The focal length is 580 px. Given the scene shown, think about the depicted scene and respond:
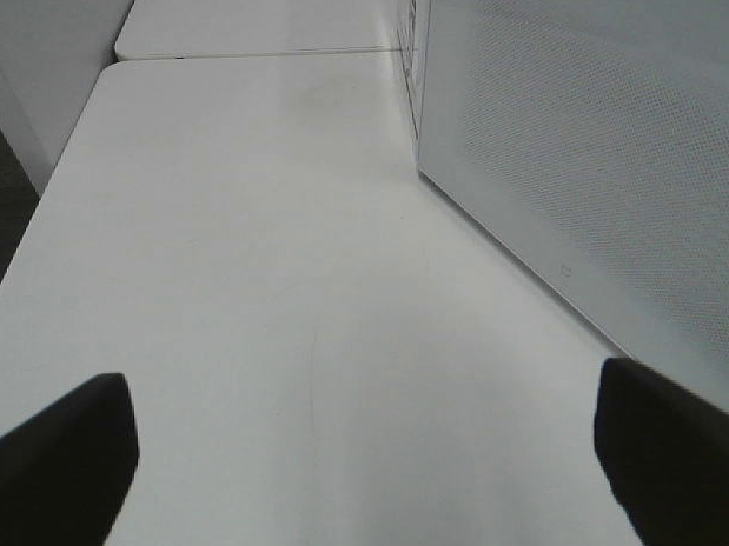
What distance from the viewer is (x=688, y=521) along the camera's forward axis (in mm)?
94

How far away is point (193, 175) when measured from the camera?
1.796 ft

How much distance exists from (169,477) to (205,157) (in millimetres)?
315

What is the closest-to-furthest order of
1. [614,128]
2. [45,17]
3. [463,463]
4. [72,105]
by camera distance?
1. [614,128]
2. [463,463]
3. [45,17]
4. [72,105]

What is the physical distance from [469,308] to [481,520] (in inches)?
5.99

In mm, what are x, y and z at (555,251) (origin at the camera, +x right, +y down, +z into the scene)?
(138, -16, 424)

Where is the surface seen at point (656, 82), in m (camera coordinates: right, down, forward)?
(0.149, -0.097, 0.297)

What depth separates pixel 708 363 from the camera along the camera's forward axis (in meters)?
0.348

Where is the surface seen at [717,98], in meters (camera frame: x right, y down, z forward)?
(0.165, -0.082, 0.273)

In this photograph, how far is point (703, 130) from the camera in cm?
28.6

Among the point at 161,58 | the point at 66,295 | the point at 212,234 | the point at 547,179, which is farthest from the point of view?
the point at 161,58

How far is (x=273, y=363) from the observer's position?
414mm

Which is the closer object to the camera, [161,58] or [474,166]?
[474,166]

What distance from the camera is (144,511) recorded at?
0.350m

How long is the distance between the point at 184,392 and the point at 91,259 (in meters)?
0.160

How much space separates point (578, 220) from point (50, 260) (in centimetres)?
41.2

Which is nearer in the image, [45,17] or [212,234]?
[212,234]

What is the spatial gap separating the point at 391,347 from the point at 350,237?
4.54 inches

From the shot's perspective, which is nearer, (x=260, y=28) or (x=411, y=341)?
(x=411, y=341)

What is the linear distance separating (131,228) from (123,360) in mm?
136

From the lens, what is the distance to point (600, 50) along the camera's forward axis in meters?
0.317

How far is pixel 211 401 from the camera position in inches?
15.56

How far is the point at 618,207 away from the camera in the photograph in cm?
35.4
